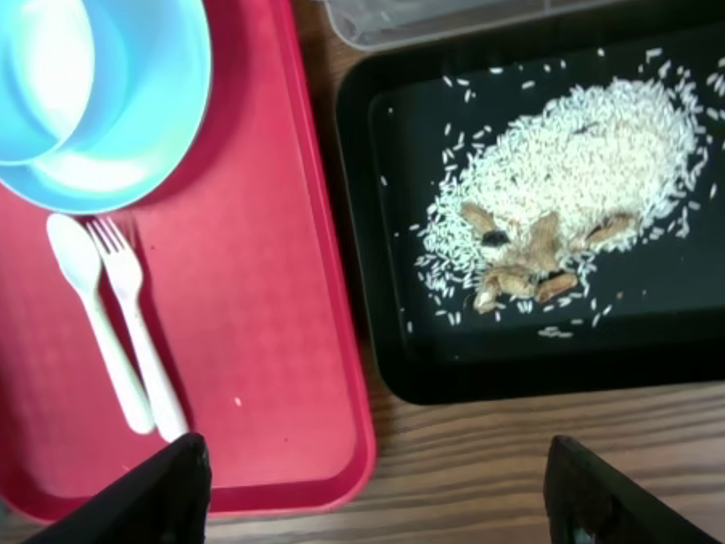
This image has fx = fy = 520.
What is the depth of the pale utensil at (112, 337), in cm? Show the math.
Physical span ≈ 15.7 cm
Edge pixels: (59, 215), (152, 429)
Span in pixels = √((152 − 59)² + (429 − 215)²) = 233 px
Depth = focal length × physical span / span in pixels = 520 × 15.7 / 233 = 35.0 cm
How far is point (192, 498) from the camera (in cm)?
8.6
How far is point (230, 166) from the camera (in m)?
0.322
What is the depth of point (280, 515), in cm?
36.2
